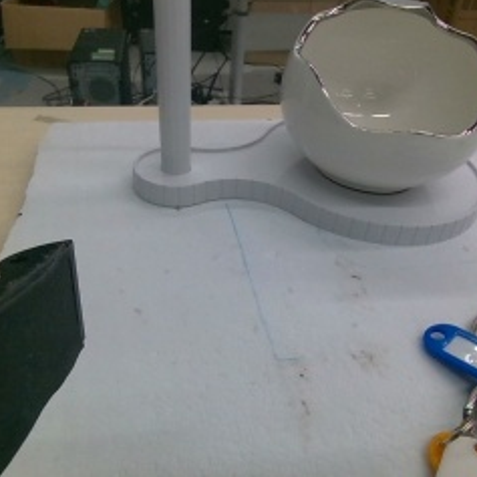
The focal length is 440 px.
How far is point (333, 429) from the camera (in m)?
0.176
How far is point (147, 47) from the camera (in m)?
1.569
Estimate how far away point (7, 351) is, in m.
0.065
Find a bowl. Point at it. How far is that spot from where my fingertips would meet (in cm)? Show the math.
Where the fingertips would meet: pixel (282, 264), depth ≈ 11.4 cm
Bowl: pixel (391, 83), depth ≈ 32.3 cm
Forward = object depth - fingertip depth = 32.3 - 11.4 = 20.9 cm
Right of the fingertips ≈ 9.8 cm
Down from the fingertips ≈ -12.0 cm
Straight-line distance = sqrt(forward^2 + right^2 + down^2) = sqrt(20.9^2 + 9.8^2 + (-12.0)^2) = 26.0 cm
